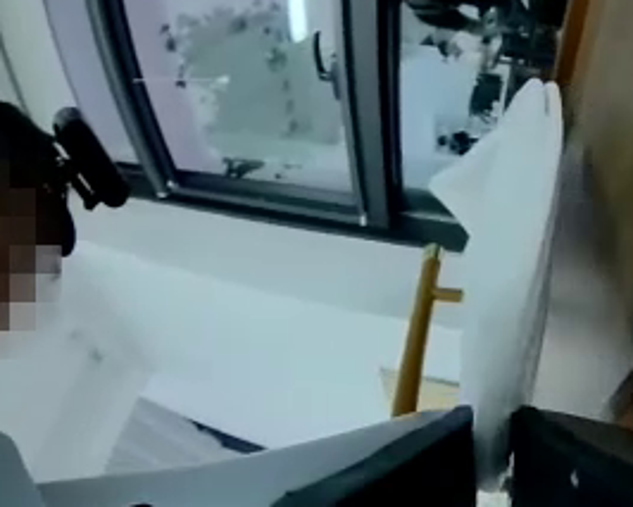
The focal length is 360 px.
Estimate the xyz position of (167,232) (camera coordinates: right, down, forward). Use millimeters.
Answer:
(-510, -67, 1319)

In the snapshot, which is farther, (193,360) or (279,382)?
(193,360)

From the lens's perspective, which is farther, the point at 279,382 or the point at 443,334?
the point at 279,382

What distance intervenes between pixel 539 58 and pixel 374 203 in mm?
598

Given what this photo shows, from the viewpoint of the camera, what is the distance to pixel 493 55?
27.89 inches

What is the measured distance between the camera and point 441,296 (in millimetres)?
454

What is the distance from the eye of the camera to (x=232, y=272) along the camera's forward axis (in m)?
1.128

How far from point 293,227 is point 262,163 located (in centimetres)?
22.4

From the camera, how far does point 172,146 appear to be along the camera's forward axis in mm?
1321

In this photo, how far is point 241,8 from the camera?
2.776 feet

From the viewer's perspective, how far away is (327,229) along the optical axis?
1.153 m

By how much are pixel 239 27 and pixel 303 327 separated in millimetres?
829

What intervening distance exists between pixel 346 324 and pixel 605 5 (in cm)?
93.6

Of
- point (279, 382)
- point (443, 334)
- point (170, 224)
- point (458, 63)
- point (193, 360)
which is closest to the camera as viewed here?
point (458, 63)

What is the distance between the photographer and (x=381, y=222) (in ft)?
3.559

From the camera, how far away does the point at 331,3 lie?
2.262 feet

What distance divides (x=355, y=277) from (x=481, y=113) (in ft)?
1.852

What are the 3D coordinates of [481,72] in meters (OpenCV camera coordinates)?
(0.369, -0.453, 0.754)

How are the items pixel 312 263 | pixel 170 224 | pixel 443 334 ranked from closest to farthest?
1. pixel 443 334
2. pixel 312 263
3. pixel 170 224

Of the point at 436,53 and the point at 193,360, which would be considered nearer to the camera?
the point at 436,53

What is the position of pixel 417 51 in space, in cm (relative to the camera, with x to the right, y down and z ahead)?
(21.1, -50.0, 79.4)

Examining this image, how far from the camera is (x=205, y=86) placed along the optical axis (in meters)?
1.070

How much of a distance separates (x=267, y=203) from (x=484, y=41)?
32.13 inches
